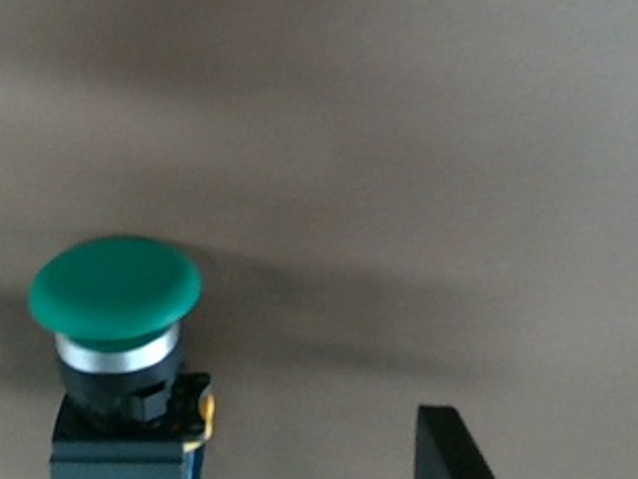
Query: What's the grasp width for the green cap? I need it in cm.
Result: 3.9
